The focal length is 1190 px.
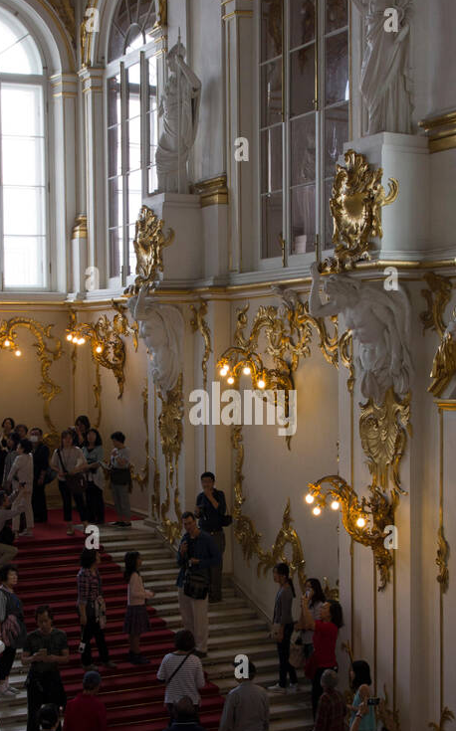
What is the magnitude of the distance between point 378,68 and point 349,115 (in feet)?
4.89

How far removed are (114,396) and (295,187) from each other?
6.51 metres

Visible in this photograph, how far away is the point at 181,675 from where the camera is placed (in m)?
10.2

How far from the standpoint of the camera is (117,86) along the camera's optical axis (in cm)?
2029

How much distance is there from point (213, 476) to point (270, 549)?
1.14 meters

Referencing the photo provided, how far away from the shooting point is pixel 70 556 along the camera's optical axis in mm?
15414

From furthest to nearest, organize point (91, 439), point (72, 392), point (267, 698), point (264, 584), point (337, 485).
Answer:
point (72, 392) → point (91, 439) → point (264, 584) → point (337, 485) → point (267, 698)

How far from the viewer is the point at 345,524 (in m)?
12.0

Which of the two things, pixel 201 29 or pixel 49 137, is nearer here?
pixel 201 29

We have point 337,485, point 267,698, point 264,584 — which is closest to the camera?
point 267,698

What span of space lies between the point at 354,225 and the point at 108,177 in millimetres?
9980

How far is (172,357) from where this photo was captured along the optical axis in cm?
1619

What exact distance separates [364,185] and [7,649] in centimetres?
582

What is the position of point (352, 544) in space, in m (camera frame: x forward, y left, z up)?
(12.32, -1.30, -1.86)

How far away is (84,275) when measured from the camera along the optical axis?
21.0 m

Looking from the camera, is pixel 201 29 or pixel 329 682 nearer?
pixel 329 682

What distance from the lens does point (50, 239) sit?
71.1ft

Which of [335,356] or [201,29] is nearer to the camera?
[335,356]

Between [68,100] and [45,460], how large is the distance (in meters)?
7.46

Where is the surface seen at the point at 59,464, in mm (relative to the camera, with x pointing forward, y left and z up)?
(16473, 2332, -1378)

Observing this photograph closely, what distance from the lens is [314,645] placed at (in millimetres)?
11819

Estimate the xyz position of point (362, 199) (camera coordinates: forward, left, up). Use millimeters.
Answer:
(11346, -1267, 1554)

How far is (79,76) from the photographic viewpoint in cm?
2140
